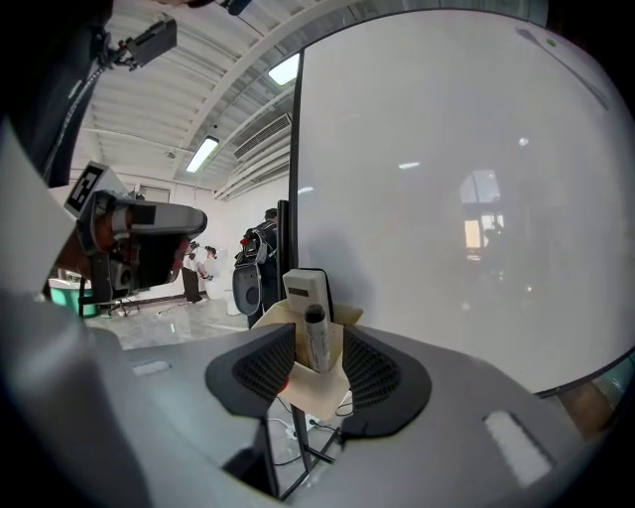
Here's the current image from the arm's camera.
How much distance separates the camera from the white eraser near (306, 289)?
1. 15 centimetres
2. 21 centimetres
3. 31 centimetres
1
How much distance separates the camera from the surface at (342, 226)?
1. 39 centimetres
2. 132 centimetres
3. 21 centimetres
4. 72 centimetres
3
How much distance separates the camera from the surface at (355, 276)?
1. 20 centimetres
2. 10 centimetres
1
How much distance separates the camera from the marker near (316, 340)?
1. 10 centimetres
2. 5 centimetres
1
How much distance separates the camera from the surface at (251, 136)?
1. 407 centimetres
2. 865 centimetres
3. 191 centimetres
3
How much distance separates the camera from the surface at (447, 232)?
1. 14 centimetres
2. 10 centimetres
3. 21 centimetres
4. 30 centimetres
1
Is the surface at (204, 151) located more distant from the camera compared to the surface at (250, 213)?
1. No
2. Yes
1
